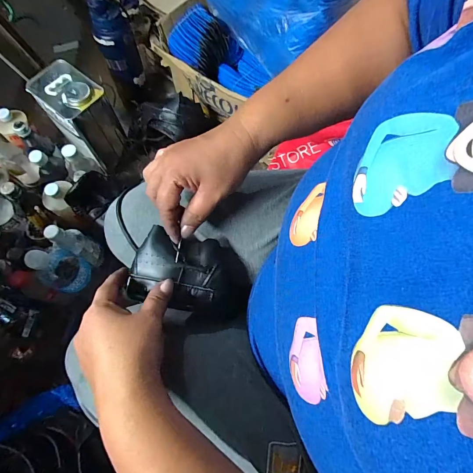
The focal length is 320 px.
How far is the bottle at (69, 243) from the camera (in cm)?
71.5
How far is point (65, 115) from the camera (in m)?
0.734
